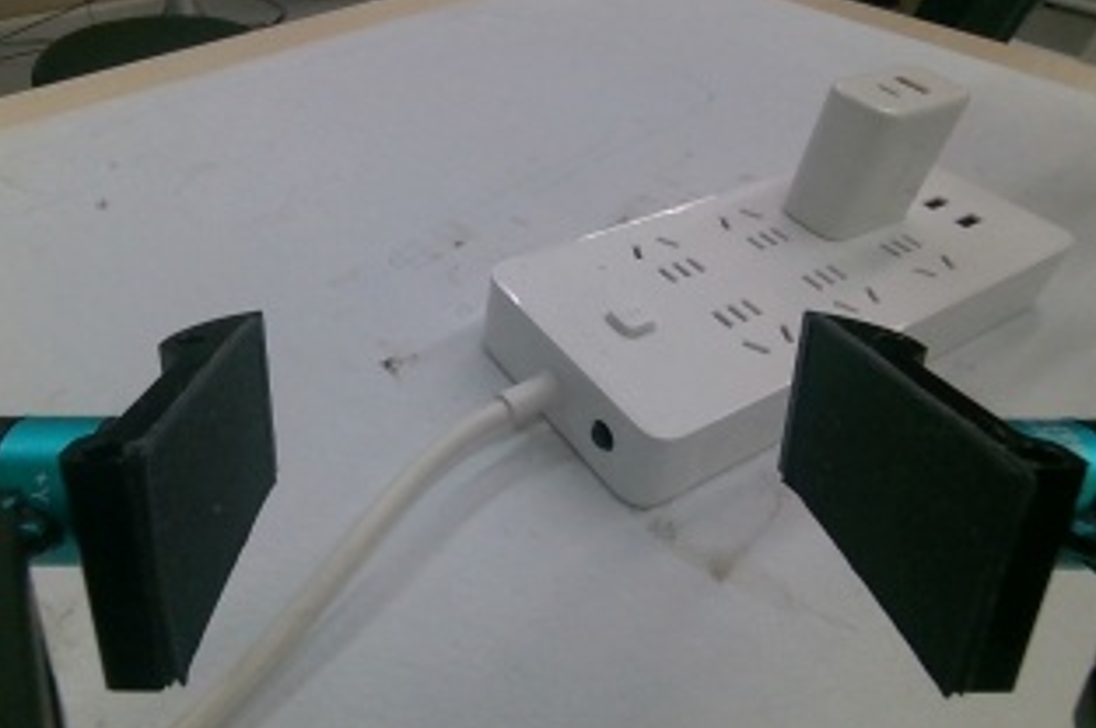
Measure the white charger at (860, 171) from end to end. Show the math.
Real span ≈ 6.2 cm
Edge pixels: (828, 236), (913, 67)
Span in the image = √((913 − 828)² + (236 − 67)²) = 189 px
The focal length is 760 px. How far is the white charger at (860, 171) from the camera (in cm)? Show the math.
Depth = focal length × real span ÷ span in the image = 760 × 6.2 ÷ 189 = 24.9 cm
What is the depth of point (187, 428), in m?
0.080
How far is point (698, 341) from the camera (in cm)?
22.6
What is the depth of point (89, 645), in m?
0.177
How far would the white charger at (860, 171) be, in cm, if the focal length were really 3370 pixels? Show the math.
Depth = focal length × real span ÷ span in the image = 3370 × 6.2 ÷ 189 = 110.6 cm
